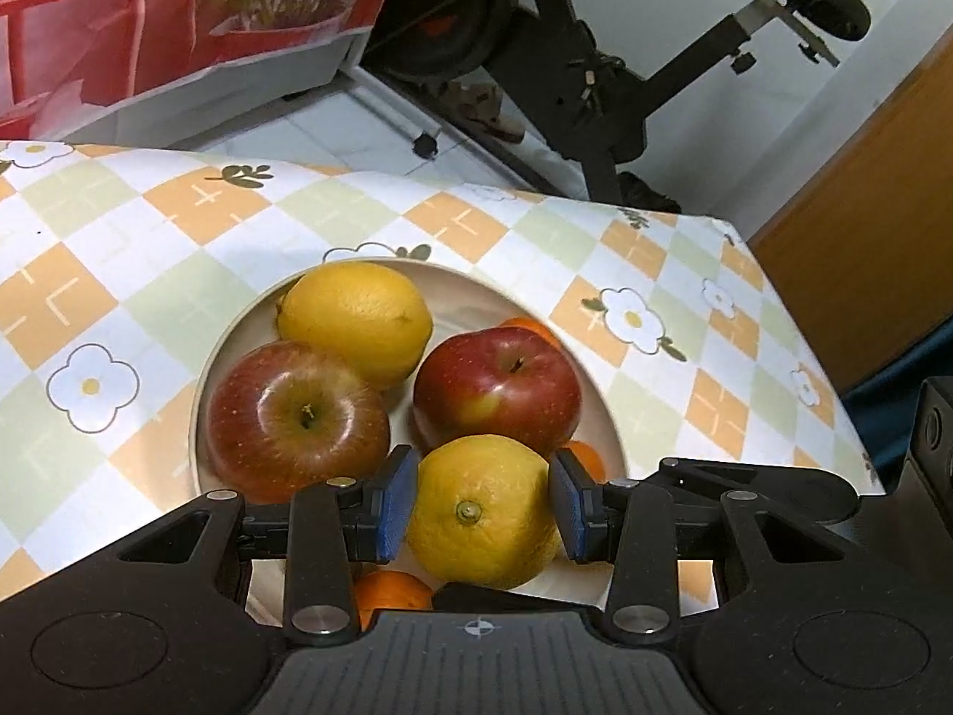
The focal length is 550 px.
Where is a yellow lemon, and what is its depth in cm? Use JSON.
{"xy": [355, 310], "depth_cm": 20.3}
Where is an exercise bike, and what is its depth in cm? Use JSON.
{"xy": [453, 14], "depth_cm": 105.3}
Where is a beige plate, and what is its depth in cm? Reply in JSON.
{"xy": [461, 303], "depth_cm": 28.1}
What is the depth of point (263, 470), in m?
0.157
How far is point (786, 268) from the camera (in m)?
0.754
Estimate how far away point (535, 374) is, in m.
0.213
